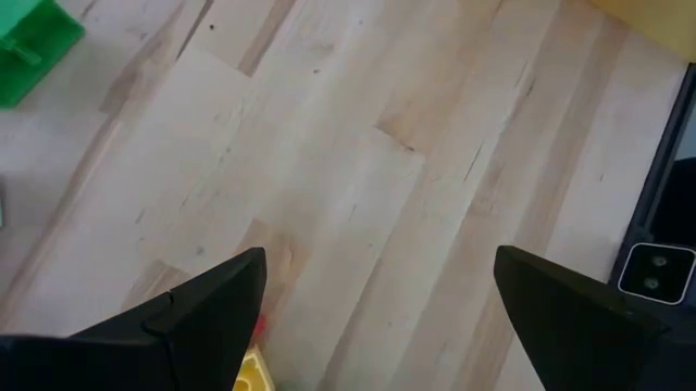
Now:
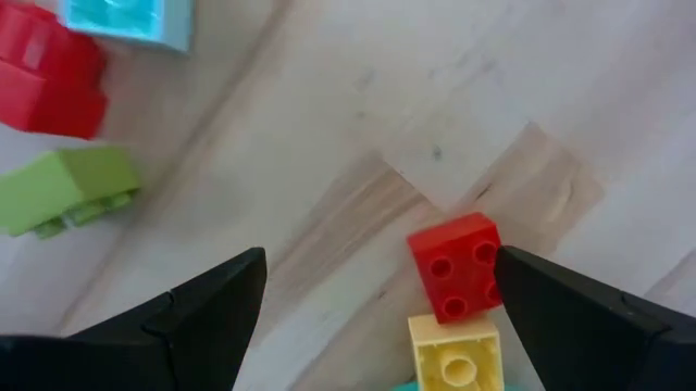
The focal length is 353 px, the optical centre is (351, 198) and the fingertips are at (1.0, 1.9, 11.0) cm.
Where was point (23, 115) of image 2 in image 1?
out of view
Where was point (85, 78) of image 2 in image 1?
out of view
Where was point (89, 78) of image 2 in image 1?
out of view
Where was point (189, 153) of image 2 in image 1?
[13, 294]
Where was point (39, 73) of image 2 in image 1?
out of view
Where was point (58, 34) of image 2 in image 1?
out of view
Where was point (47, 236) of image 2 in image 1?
out of view
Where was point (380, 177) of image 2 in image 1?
[165, 274]
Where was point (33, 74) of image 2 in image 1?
out of view
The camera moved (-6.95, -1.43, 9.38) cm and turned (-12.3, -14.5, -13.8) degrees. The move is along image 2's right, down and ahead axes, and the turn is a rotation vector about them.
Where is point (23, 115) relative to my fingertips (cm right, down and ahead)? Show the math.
In image 1: out of view, so can't triangulate
Depth ≈ 11.0 cm
Right of the camera = (x - centre x) × depth / focal length = (23 - 351) × 11.0 / 353 = -10.2 cm
Down from the camera = (y - centre y) × depth / focal length = (115 - 198) × 11.0 / 353 = -2.6 cm
From the fingertips = (right, down, depth) - fingertips = (-10.2, -2.6, 11.0) - (1.0, 1.9, 11.0) = (-11.2, -4.5, 0.0) cm
Between the fingers? no
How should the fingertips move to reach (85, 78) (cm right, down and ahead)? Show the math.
In image 1: out of view, so can't triangulate
Depth ≈ 12.7 cm
Right of the camera ≈ -9.7 cm
Down from the camera ≈ -4.4 cm
From the fingertips = (right, down, depth) - fingertips = (-9.7, -4.4, 12.7) - (1.0, 1.9, 11.0) = (-10.7, -6.3, 1.7) cm
Between the fingers? no
